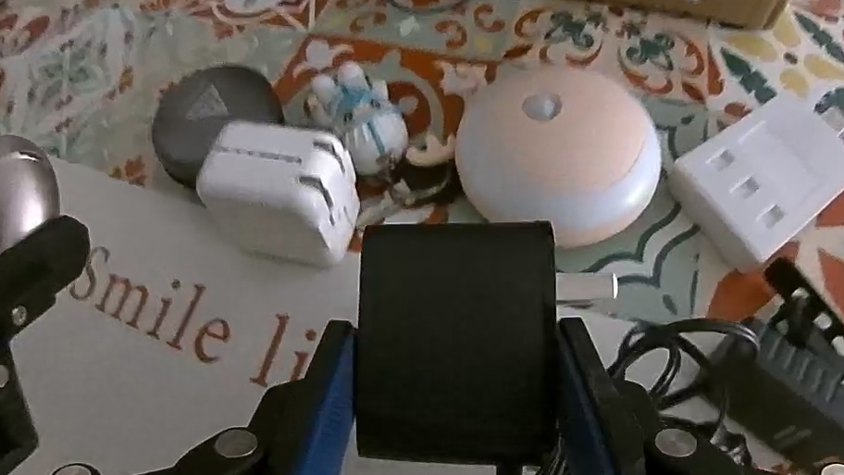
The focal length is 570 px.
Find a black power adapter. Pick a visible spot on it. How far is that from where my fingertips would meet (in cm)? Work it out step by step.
Where the fingertips would meet: pixel (457, 346), depth ~ 12.9 cm
Black power adapter: pixel (454, 339), depth ~ 10.9 cm
Forward = object depth - fingertip depth = 10.9 - 12.9 = -2.0 cm
Right of the fingertips ~ -0.1 cm
Down from the fingertips ~ -0.7 cm
Distance = sqrt(forward**2 + right**2 + down**2) = sqrt((-2.0)**2 + (-0.1)**2 + (-0.7)**2) = 2.1 cm
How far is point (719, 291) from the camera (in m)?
0.183
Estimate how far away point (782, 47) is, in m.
0.247
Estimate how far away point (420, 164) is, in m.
0.203
